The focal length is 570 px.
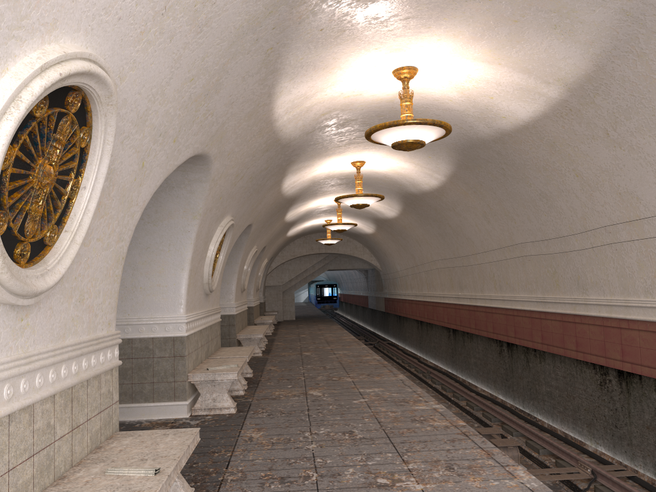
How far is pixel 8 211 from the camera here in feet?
8.02

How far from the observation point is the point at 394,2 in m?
4.97

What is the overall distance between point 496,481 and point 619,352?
4.11 metres

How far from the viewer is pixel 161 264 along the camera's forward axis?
22.7 ft

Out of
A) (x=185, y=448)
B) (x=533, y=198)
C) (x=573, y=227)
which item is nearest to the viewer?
(x=185, y=448)

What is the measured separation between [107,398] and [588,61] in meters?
5.20

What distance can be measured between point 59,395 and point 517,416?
9.18 metres

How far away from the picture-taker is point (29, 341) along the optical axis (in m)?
2.85

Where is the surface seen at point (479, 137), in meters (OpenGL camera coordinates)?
(2.25, 1.61, -8.44)

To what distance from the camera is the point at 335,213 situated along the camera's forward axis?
1933cm

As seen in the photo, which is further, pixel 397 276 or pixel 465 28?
pixel 397 276

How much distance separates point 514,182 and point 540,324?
261 cm

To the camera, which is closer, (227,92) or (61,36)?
(61,36)

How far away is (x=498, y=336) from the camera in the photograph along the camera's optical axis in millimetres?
11913

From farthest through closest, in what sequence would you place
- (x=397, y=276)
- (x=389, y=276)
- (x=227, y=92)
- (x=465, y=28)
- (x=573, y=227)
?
(x=389, y=276), (x=397, y=276), (x=573, y=227), (x=465, y=28), (x=227, y=92)

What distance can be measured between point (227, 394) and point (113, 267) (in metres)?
3.46

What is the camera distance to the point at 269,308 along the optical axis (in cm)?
2701

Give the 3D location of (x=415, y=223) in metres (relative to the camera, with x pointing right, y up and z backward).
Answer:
(2.42, 0.63, -15.70)

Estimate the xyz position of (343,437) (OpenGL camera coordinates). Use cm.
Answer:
(15, -192, -568)

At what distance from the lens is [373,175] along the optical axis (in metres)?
12.8

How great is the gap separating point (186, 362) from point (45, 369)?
4.01 m

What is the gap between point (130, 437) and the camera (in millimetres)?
3973

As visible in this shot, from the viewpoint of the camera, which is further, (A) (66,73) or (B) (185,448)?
(B) (185,448)
